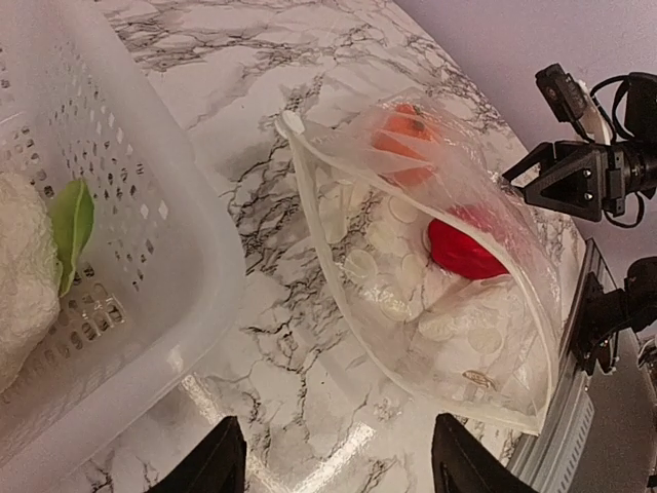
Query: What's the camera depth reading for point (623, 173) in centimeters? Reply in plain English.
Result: The depth of point (623, 173) is 22.5 cm.
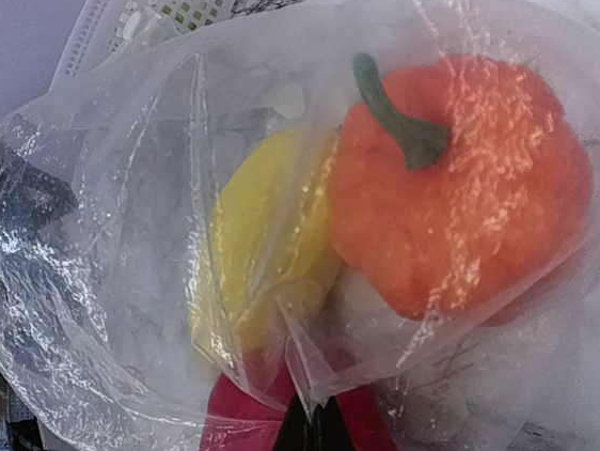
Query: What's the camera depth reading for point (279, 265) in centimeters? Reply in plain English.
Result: The depth of point (279, 265) is 14.2 cm.
